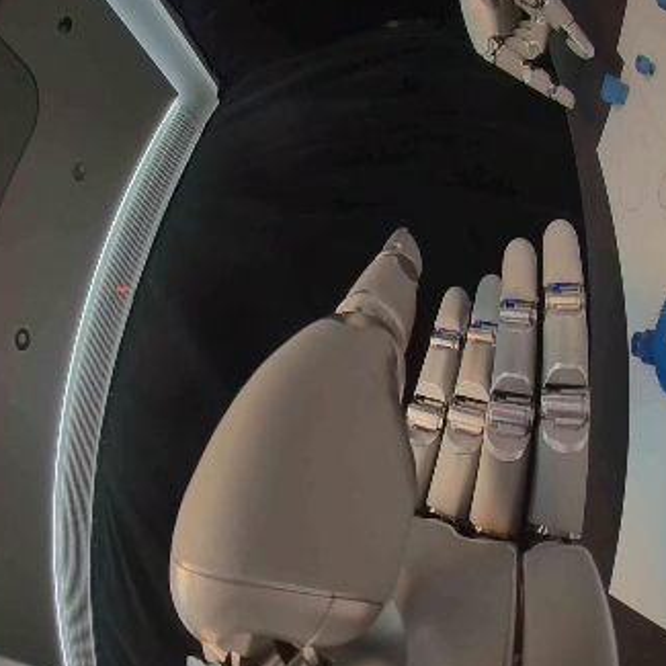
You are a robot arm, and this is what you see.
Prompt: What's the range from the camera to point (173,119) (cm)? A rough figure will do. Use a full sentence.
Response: In this image, the depth of point (173,119) is roughly 126 cm.

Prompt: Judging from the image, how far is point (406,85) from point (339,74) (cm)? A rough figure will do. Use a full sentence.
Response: Point (339,74) lies at a distance from point (406,85) of about 29 cm.

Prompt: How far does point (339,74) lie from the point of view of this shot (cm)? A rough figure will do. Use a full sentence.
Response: Measured from the camera, point (339,74) is 86 cm away.

